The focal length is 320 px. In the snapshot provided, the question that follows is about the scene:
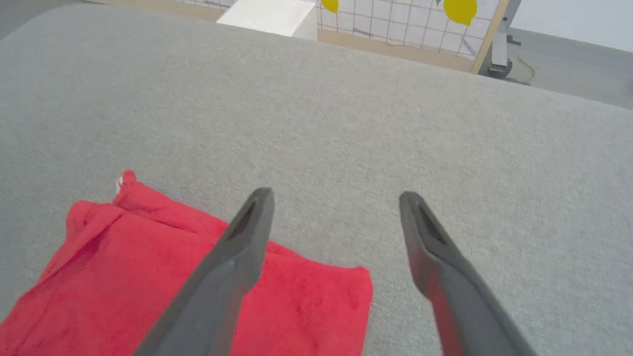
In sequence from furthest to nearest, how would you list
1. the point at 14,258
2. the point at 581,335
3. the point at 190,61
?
the point at 190,61 → the point at 14,258 → the point at 581,335

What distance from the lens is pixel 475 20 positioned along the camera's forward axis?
0.752 meters

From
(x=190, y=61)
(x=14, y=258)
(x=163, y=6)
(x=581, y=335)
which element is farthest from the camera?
(x=163, y=6)

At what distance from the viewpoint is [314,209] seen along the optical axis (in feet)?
0.873

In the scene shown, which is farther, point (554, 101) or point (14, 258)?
point (554, 101)

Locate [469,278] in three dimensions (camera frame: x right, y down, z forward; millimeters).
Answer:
(36, 24, 74)

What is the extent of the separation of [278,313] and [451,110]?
10.28 inches

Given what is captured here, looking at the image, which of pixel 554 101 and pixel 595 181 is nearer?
pixel 595 181

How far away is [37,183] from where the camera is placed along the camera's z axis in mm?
299

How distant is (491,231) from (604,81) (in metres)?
0.983

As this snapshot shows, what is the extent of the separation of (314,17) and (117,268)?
2.872 feet

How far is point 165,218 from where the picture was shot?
9.20 inches

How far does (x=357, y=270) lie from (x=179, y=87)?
0.933 feet

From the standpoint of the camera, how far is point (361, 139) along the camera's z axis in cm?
30.8

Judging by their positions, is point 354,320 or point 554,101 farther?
point 554,101

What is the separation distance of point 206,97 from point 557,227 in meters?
0.354

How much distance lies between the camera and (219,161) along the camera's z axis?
298mm

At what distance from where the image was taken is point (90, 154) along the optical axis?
31.3 cm

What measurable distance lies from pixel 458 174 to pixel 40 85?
49.1 cm

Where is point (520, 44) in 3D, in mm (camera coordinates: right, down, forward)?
(629, -411, 937)

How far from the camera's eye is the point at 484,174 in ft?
0.920

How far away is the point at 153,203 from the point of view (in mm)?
237

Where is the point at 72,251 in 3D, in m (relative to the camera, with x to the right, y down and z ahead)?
(-0.160, 0.048, 0.209)
